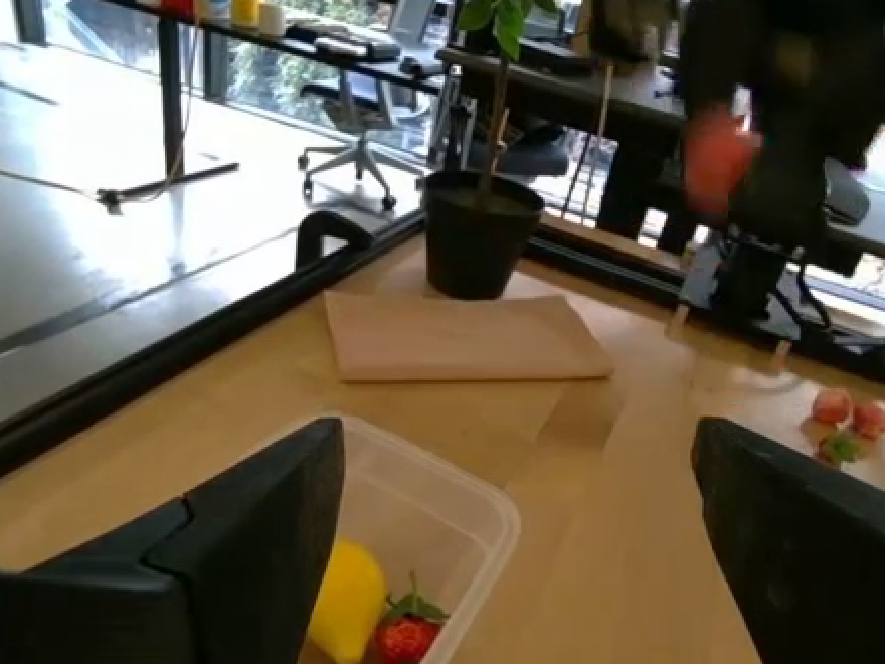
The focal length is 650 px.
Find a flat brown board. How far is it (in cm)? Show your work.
Pixel: (465, 341)
Edges: (330, 337), (594, 337)
Apparent size = 594 - 330 = 264 px
Physical size: about 23.8 cm
Depth = focal length * physical size / apparent size = 650 * 23.8 / 264 = 58.6 cm
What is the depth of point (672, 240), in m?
1.00
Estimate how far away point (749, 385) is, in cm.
59.8
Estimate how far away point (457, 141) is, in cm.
132.9
